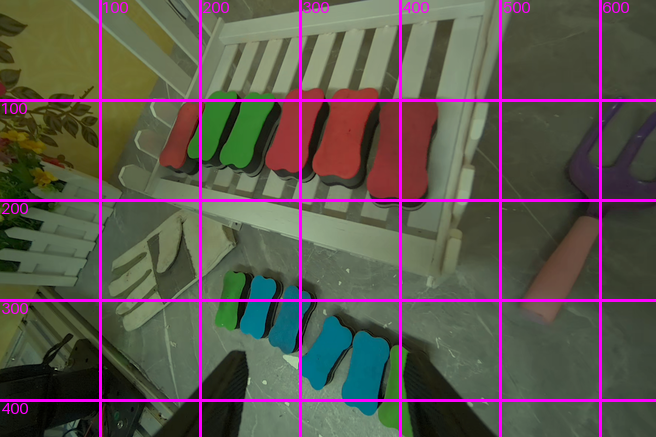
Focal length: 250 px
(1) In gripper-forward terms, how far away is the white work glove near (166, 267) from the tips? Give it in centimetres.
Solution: 27.2
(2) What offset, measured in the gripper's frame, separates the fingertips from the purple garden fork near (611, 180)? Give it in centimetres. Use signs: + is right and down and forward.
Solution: (27.6, -1.6, 16.9)
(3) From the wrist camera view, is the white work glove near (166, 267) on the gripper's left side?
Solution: Yes.
